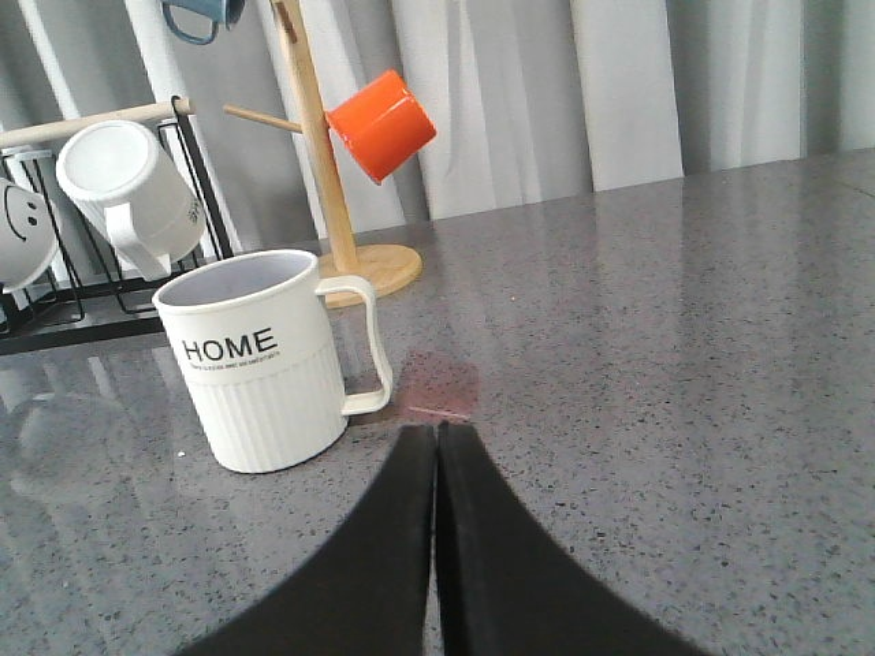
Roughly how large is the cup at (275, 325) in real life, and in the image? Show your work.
Physical span ≈ 11.9 cm
Endpoints: (247, 254), (324, 450)
Apparent span = √((324 − 247)² + (450 − 254)²) = 211 px
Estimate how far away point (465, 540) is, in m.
0.08
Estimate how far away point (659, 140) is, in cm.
71.4
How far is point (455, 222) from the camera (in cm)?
72.9
